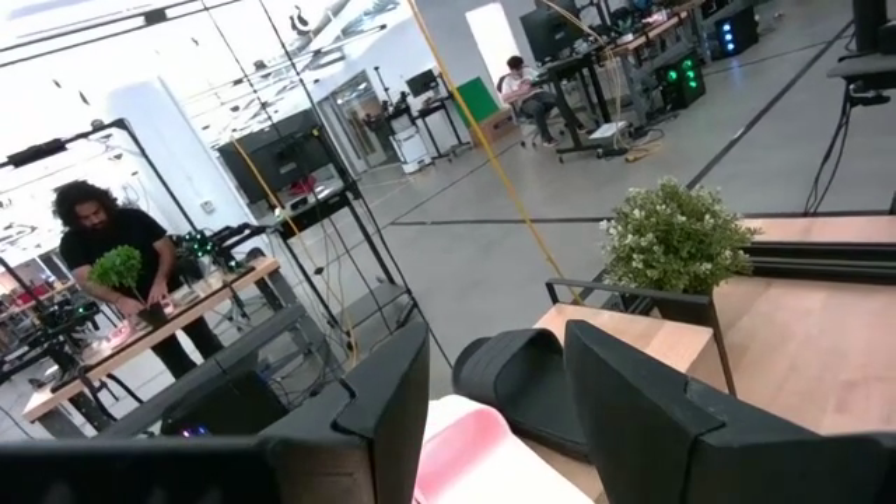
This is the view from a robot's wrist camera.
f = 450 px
Distance from the fingertips to the black slide @ (x=508, y=375): 0.33 m.
Distance from the fingertips to the pink slide @ (x=480, y=468): 0.30 m.
